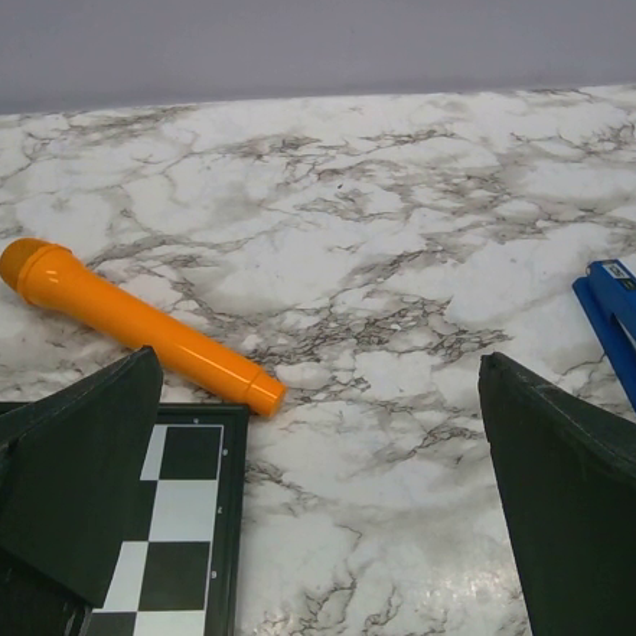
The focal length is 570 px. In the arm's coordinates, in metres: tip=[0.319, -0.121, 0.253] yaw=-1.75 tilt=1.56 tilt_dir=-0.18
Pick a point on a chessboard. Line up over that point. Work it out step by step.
Chessboard: at (175, 574)
Where the gripper would land: (301, 581)
Error right in the image ~ -0.070 m
Error up in the image ~ -0.002 m
Image right, in the arm's axes = (cos(yaw), sin(yaw)) = (cos(-1.75), sin(-1.75)) = (-0.178, -0.984)
Image up, in the arm's axes = (-sin(yaw), cos(yaw)) = (0.984, -0.178)
Move = error right * image right + error up * image up = -0.070 * (-0.178, -0.984) + (-0.002) * (0.984, -0.178) = (0.010, 0.069) m
Goal = tip + move = (0.319, -0.121) + (0.010, 0.069) = (0.329, -0.052) m
Length of the move = sqrt(0.010**2 + 0.069**2) = 0.070 m
Lined up already (within 0.02 m)? 0.070 >= 0.02, so no
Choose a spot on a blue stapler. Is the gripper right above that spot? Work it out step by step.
Blue stapler: at (633, 329)
Where the gripper would land: (301, 581)
Error right in the image ~ 0.234 m
Error up in the image ~ 0.161 m
Image right, in the arm's axes = (cos(yaw), sin(yaw)) = (cos(-1.75), sin(-1.75)) = (-0.178, -0.984)
Image up, in the arm's axes = (-sin(yaw), cos(yaw)) = (0.984, -0.178)
Move = error right * image right + error up * image up = 0.234 * (-0.178, -0.984) + 0.161 * (0.984, -0.178) = (0.117, -0.259) m
Goal = tip + move = (0.319, -0.121) + (0.117, -0.259) = (0.436, -0.380) m
Length of the move = sqrt(0.117**2 + (-0.259)**2) = 0.284 m
Lined up (within 0.02 m)? 0.284 >= 0.02, so no
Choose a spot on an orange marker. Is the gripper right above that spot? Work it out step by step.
Orange marker: at (43, 271)
Where the gripper would land: (301, 581)
Error right in the image ~ -0.193 m
Error up in the image ~ 0.189 m
Image right, in the arm's axes = (cos(yaw), sin(yaw)) = (cos(-1.75), sin(-1.75)) = (-0.178, -0.984)
Image up, in the arm's axes = (-sin(yaw), cos(yaw)) = (0.984, -0.178)
Move = error right * image right + error up * image up = -0.193 * (-0.178, -0.984) + 0.189 * (0.984, -0.178) = (0.220, 0.156) m
Goal = tip + move = (0.319, -0.121) + (0.220, 0.156) = (0.539, 0.035) m
Length of the move = sqrt(0.220**2 + 0.156**2) = 0.270 m
Lined up (within 0.02 m)? 0.270 >= 0.02, so no
